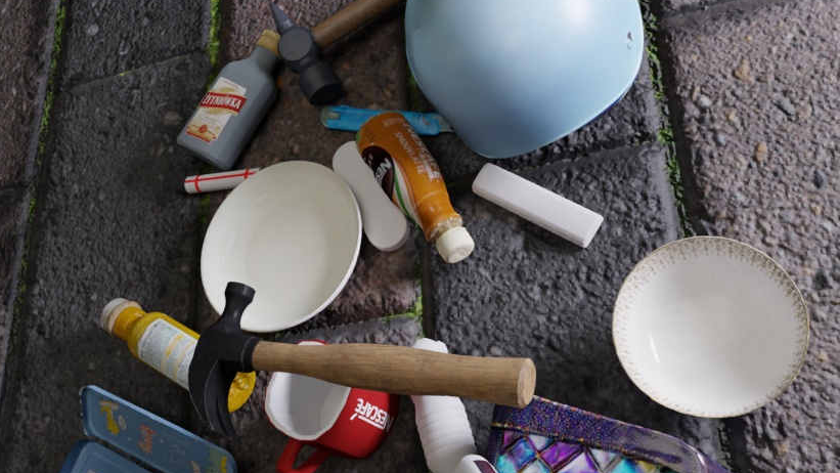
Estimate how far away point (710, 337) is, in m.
0.71
